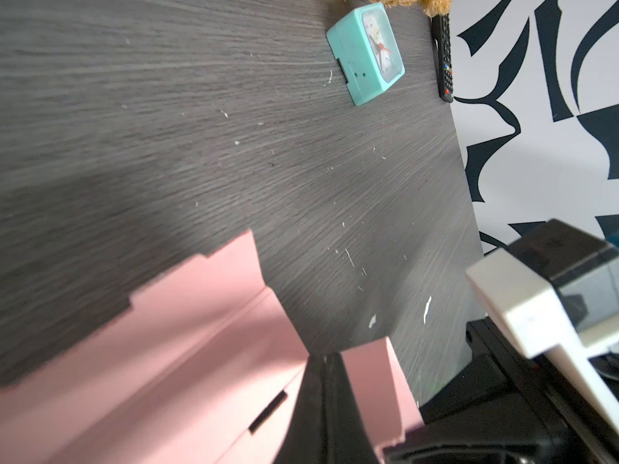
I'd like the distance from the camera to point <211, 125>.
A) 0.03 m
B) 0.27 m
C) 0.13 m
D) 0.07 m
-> C) 0.13 m
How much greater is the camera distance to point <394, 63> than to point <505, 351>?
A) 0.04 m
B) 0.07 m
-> B) 0.07 m
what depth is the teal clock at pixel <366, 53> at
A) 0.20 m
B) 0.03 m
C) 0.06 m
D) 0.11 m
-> A) 0.20 m
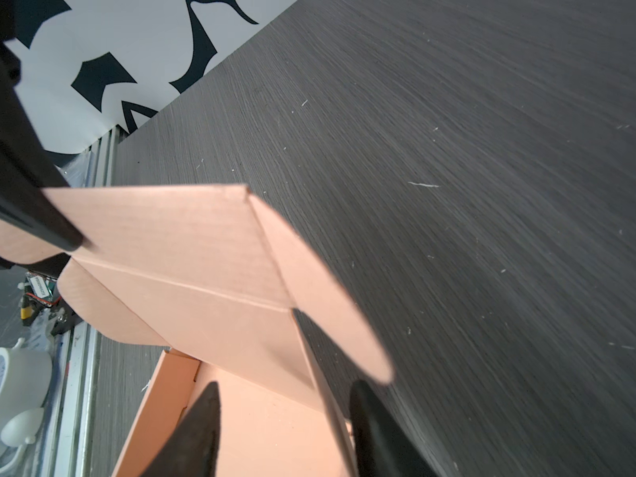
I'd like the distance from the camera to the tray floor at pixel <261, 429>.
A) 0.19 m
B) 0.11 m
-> A) 0.19 m
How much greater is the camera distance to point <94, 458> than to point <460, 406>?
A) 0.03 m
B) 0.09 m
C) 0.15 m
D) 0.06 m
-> D) 0.06 m
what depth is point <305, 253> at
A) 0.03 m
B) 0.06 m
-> B) 0.06 m
